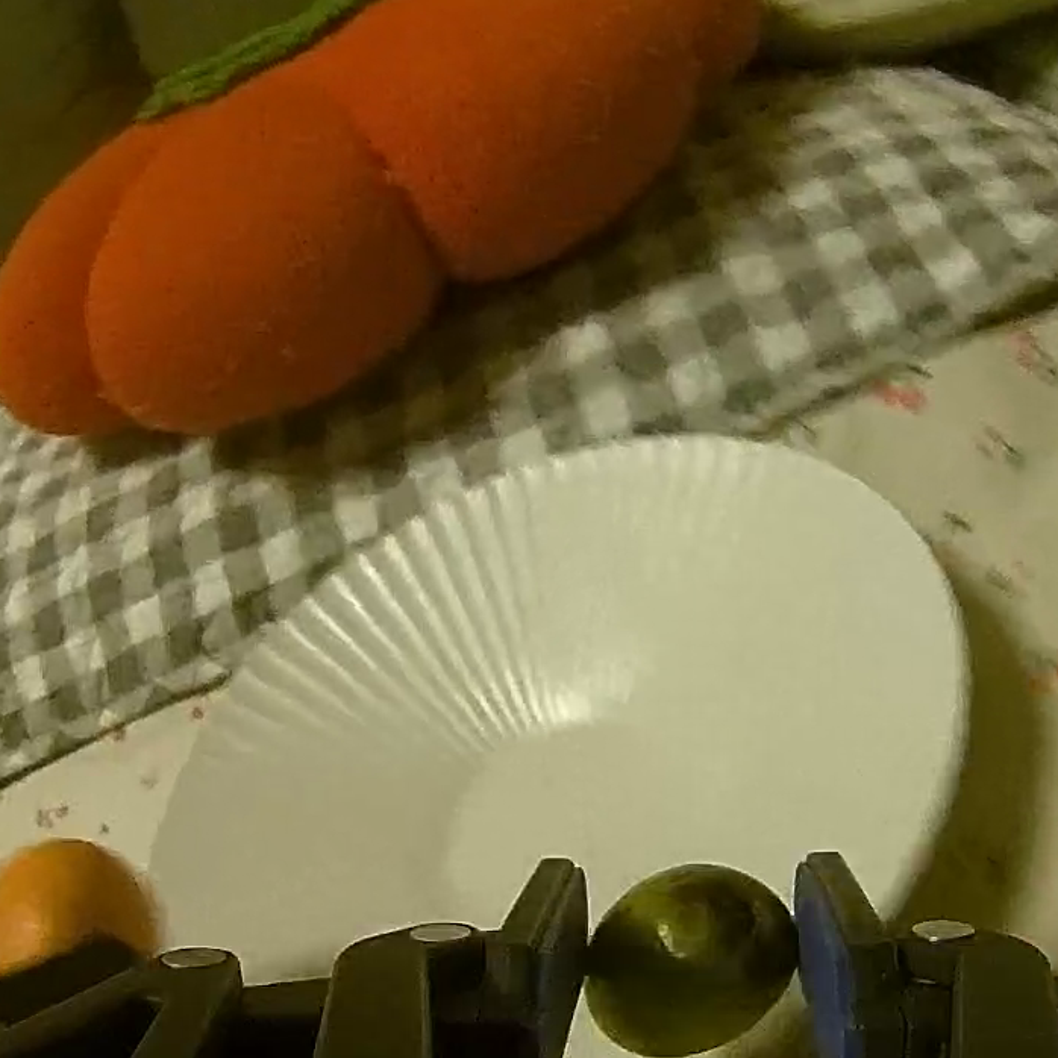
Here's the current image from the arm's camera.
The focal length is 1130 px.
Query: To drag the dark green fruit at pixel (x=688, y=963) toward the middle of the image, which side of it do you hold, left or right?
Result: left
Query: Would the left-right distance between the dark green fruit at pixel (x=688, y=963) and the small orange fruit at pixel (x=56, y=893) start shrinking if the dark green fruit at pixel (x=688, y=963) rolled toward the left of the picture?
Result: yes
